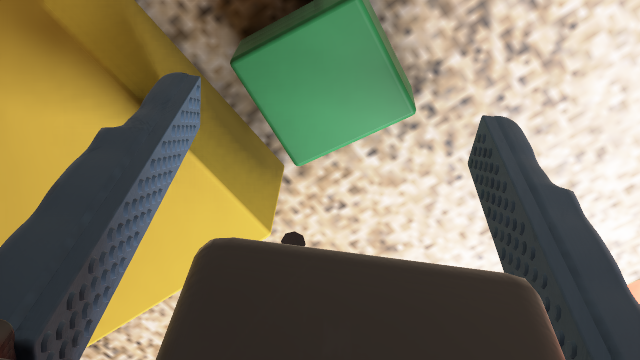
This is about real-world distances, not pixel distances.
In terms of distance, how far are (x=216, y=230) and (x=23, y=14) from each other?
0.270 ft

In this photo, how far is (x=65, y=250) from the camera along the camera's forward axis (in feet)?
0.304

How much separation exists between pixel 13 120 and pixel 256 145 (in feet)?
0.260

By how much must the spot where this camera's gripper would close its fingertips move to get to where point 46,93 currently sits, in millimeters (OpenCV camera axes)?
(-83, -7, -6)

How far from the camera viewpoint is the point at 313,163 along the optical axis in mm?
221

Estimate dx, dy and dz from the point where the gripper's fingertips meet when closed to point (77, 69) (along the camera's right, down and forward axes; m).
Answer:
(-0.072, -0.013, -0.011)

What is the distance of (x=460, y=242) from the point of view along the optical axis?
0.780 ft

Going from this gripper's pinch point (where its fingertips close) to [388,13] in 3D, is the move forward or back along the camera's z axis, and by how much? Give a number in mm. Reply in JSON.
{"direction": "forward", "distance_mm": 22}

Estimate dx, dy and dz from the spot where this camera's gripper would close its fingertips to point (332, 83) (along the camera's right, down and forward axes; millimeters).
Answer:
(-1, -13, 12)

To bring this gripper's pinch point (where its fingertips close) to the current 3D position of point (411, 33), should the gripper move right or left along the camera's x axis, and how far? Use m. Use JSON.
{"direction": "right", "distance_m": 0.026}

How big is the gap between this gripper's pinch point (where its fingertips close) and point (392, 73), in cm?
2.5

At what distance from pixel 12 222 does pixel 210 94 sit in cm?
7.8

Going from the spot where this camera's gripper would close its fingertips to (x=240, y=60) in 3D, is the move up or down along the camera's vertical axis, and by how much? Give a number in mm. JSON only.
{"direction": "up", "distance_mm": 20}

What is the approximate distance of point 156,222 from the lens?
0.603 ft

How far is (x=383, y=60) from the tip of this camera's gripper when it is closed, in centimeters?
2.5

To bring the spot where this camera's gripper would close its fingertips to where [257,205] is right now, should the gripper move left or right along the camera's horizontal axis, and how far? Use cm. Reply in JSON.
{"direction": "left", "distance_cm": 2.6}

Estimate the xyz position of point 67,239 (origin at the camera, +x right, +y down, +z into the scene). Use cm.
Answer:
(-4.2, 1.0, 9.5)

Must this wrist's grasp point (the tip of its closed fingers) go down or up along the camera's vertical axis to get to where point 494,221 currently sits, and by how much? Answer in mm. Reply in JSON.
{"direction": "down", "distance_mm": 28}

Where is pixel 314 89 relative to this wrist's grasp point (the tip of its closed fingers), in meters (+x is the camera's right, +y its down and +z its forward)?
(-0.007, -0.011, 0.014)

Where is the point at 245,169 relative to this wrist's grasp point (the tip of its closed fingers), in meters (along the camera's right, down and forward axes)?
(-0.031, 0.014, 0.025)
